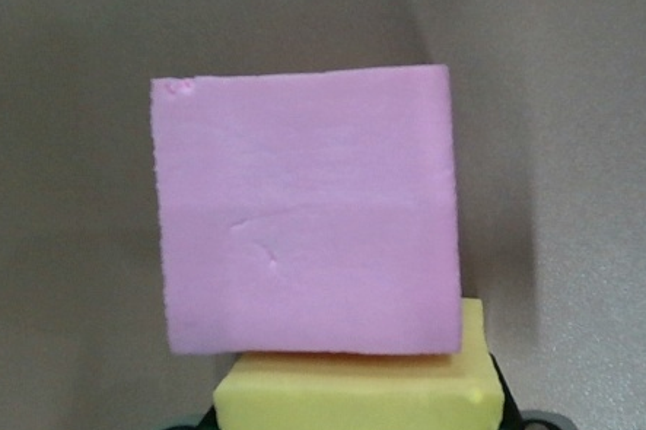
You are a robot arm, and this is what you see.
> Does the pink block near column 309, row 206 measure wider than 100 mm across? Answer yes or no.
no
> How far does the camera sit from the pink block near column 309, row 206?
118 mm
